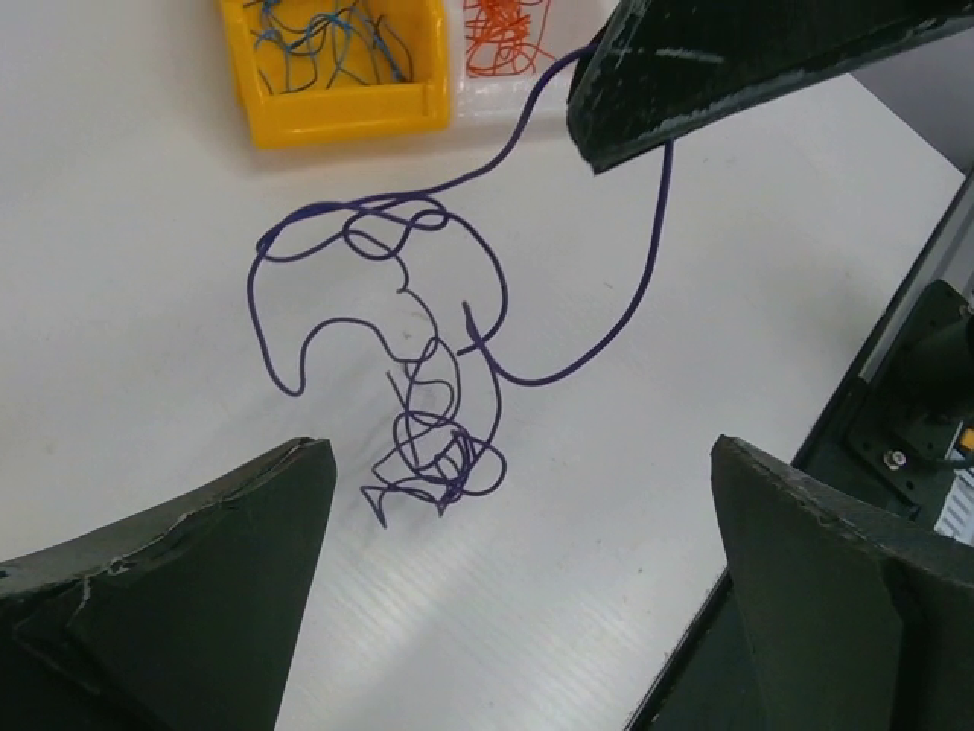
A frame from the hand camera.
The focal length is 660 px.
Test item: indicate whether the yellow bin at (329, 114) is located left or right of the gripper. Left
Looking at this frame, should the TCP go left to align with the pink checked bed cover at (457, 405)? Can't see any pink checked bed cover
